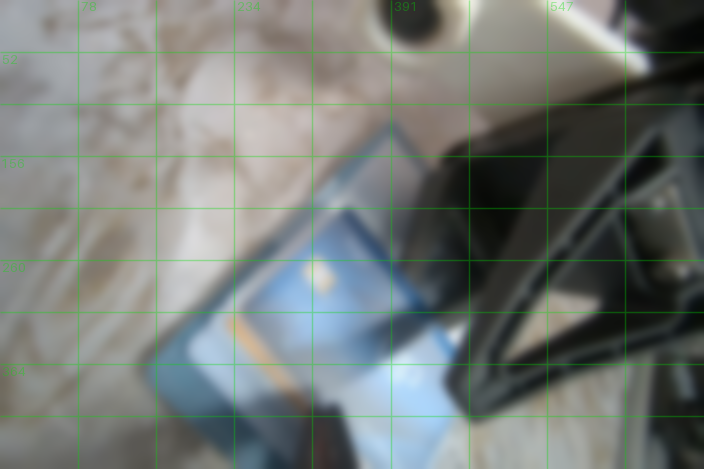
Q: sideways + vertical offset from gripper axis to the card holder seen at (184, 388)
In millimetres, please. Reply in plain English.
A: Needs 37 mm to the left and 19 mm up to point at the card holder seen at (184, 388).
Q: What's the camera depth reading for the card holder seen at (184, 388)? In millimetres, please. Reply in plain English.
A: Looks like 82 mm.
